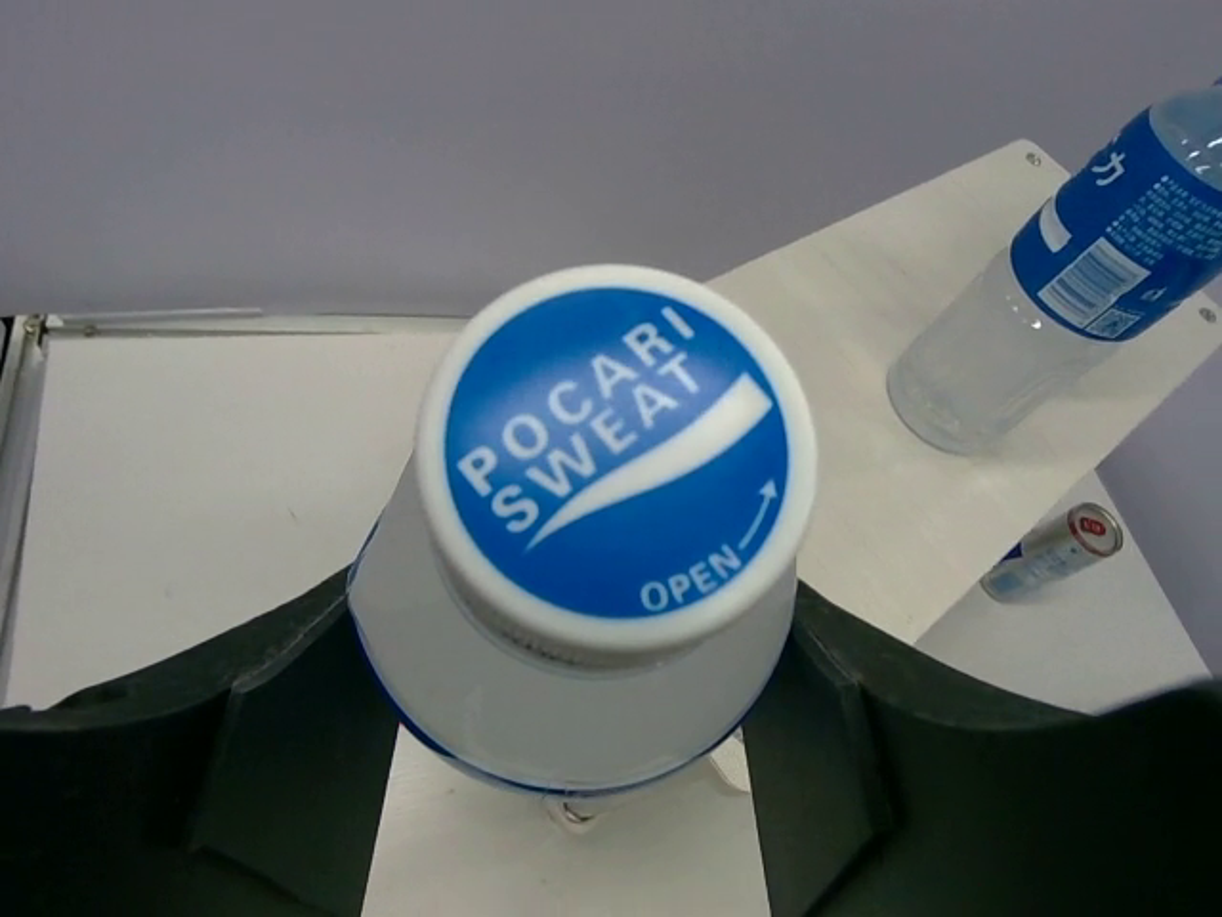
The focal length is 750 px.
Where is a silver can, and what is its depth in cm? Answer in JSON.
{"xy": [1083, 535], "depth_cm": 67.1}
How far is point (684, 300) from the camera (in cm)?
7.8
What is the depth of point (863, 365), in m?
0.397
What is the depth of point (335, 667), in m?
0.100
